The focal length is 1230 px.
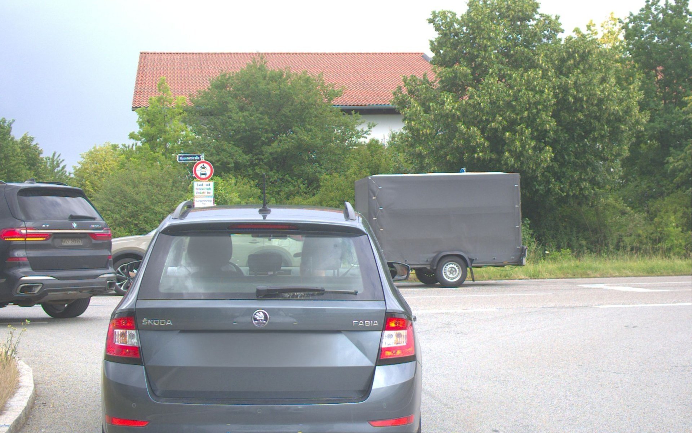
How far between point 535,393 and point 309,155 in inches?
1364

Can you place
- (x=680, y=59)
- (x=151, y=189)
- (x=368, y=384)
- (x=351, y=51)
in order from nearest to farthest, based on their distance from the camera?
1. (x=368, y=384)
2. (x=151, y=189)
3. (x=680, y=59)
4. (x=351, y=51)

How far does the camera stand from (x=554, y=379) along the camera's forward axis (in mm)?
10466

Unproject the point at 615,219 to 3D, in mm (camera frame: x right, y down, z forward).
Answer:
(8880, 252, 40319)

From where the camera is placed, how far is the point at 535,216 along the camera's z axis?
978 inches

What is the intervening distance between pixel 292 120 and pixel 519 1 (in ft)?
30.8

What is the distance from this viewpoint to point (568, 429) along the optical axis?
821 cm

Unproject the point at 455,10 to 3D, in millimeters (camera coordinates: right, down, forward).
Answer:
(3441, -6137, 37912)

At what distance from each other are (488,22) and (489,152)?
4.15 meters

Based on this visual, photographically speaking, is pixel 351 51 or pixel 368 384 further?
pixel 351 51

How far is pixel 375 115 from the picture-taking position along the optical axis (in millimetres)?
53473

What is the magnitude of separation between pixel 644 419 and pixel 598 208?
33.3m

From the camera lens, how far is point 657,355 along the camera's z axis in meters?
11.9

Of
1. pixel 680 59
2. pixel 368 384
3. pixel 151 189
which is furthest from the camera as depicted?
pixel 680 59

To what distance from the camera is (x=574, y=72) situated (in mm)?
36682

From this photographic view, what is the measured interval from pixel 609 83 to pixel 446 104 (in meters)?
4.79

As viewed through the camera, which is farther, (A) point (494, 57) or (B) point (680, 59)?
(B) point (680, 59)

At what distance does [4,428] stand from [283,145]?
3465 cm

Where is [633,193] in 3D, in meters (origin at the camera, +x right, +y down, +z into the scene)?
(10.30, -0.67, 43.89)

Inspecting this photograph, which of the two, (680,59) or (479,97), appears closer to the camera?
(479,97)

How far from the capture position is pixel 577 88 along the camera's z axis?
35.7m

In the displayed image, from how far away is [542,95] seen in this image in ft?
115

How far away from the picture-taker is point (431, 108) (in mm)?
35700
